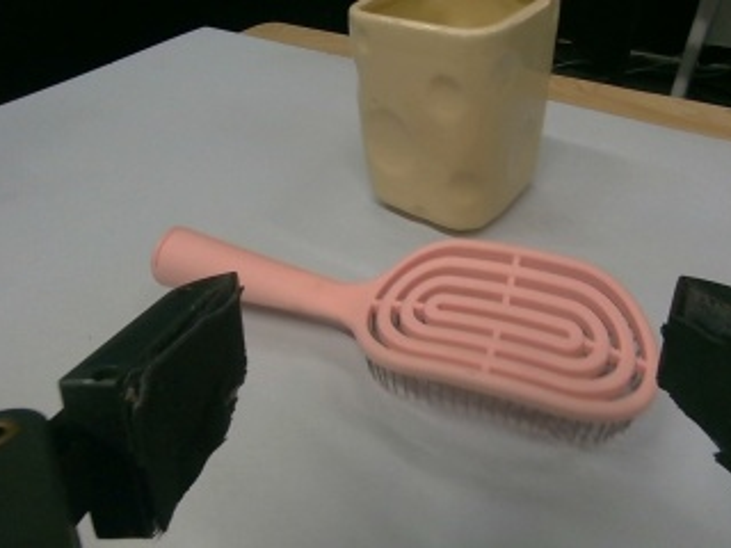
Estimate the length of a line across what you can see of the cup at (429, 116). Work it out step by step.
Actual size ≈ 9.8 cm
Edges: (359, 116), (544, 116)
Size in pixels = 544 − 359 = 185 px
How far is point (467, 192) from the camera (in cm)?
25.2
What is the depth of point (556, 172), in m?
0.319
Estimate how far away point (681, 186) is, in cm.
29.9
